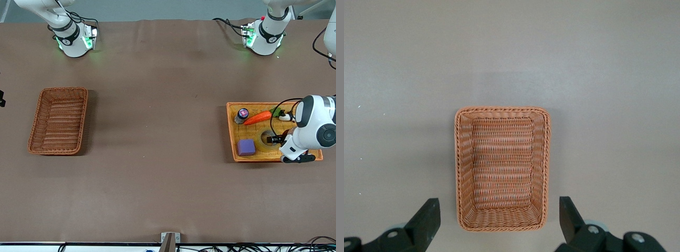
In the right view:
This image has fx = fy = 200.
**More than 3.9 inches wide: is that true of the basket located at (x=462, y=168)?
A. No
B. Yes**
B. Yes

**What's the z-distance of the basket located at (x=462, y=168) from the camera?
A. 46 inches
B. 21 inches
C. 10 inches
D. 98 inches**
B. 21 inches

